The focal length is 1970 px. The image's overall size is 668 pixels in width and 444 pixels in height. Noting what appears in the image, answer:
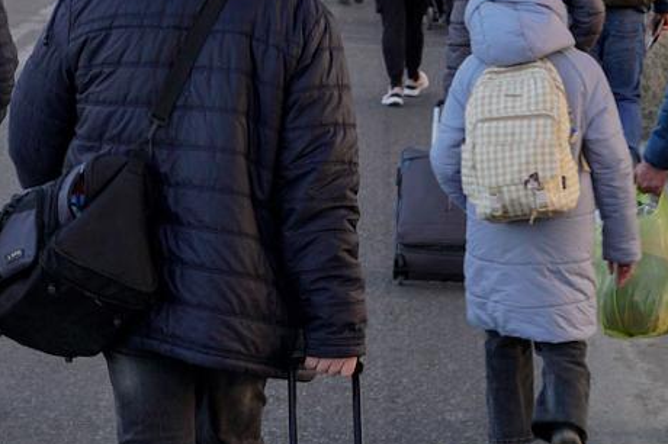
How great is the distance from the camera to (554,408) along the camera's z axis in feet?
18.7

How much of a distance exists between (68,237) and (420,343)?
12.2ft

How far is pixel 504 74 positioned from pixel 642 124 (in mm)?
6624

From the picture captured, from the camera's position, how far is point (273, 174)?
13.2 feet

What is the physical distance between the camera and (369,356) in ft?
23.6

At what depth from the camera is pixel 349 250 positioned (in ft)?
13.3

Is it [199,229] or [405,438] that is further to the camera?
[405,438]

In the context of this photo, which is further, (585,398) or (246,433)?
(585,398)

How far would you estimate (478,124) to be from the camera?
5.53 metres

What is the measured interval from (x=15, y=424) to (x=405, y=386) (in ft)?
4.42

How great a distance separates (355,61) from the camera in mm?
14933

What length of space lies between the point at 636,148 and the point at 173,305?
682cm

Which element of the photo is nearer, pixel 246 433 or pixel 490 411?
pixel 246 433

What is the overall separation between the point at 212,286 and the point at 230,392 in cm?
33

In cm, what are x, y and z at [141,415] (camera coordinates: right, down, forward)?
(-39, 40, 411)

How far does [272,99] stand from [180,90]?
0.18 m

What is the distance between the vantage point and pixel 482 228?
18.6 feet

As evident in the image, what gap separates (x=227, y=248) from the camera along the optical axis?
396 centimetres

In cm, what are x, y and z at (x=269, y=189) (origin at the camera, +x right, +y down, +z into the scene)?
(-13, -7, 403)

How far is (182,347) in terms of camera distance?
3963 mm

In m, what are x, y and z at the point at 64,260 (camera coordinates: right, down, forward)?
(-0.52, 0.07, 3.87)
